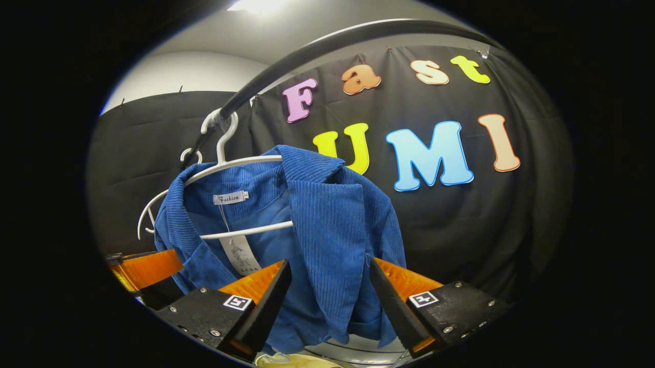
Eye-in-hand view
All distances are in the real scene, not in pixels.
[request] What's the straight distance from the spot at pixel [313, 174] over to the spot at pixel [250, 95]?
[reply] It comes to 11.5 cm.
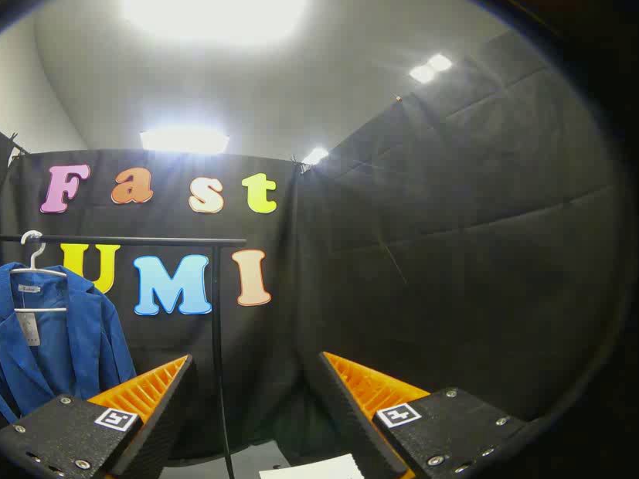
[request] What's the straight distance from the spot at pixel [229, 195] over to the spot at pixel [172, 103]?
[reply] It comes to 178.5 cm.
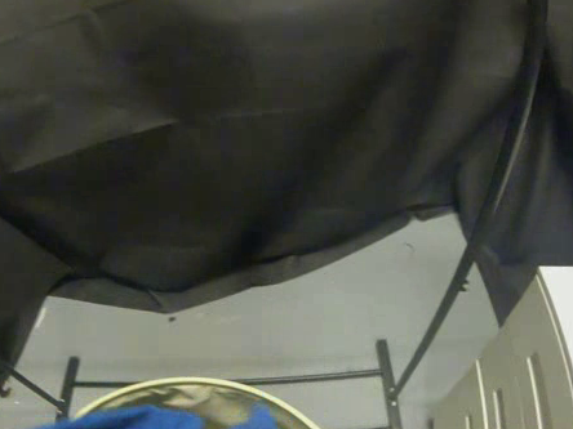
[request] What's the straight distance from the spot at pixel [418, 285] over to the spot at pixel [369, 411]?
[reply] It comes to 46.7 cm.
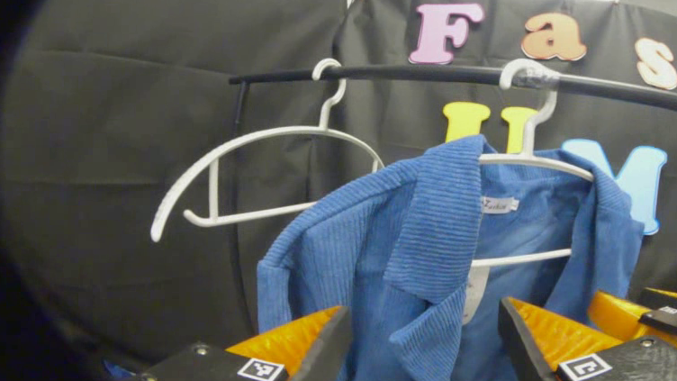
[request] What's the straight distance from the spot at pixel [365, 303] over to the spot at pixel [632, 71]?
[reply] It comes to 117.5 cm.
